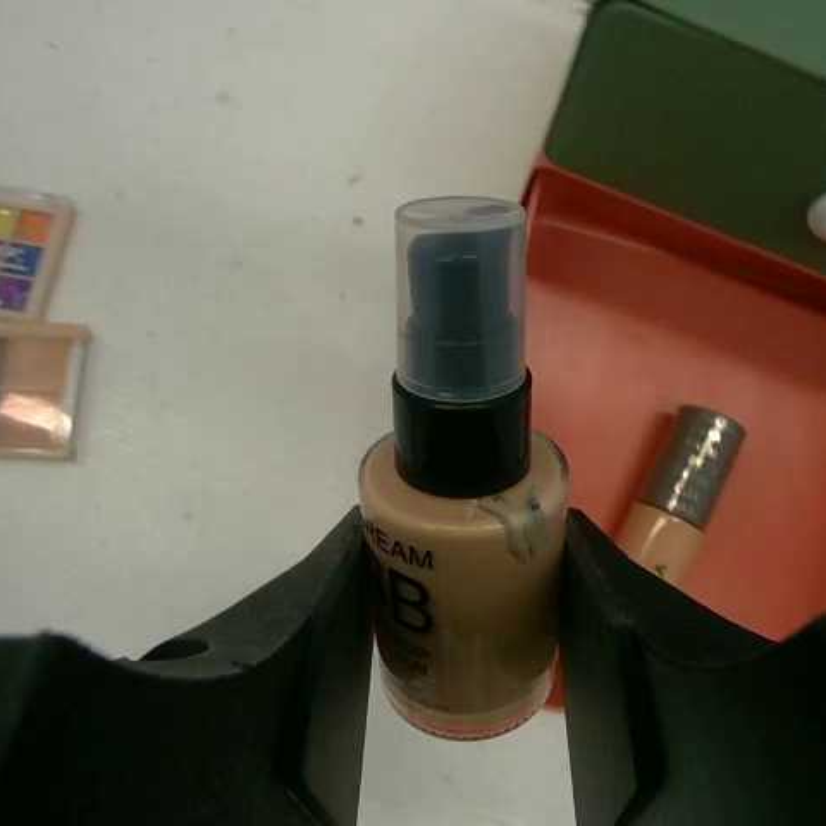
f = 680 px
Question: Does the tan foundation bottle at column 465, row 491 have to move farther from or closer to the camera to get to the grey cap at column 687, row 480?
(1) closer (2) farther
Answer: 2

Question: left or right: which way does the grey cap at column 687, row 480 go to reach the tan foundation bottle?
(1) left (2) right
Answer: 1

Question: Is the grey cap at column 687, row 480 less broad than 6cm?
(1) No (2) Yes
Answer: 2

